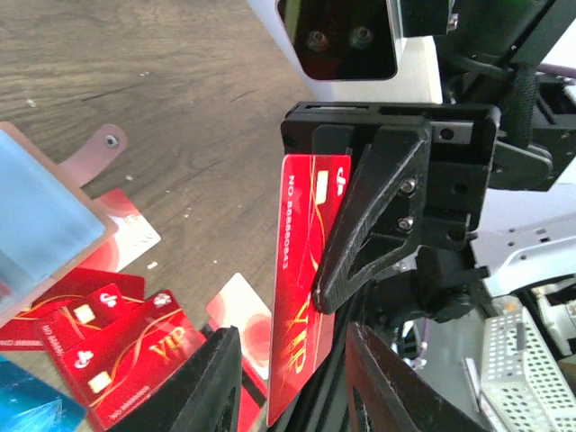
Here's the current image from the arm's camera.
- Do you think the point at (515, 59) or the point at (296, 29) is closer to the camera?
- the point at (296, 29)
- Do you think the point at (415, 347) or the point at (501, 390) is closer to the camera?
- the point at (415, 347)
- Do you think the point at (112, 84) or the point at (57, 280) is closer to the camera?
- the point at (57, 280)
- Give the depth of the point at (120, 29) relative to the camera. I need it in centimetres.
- ~36.2 centimeters
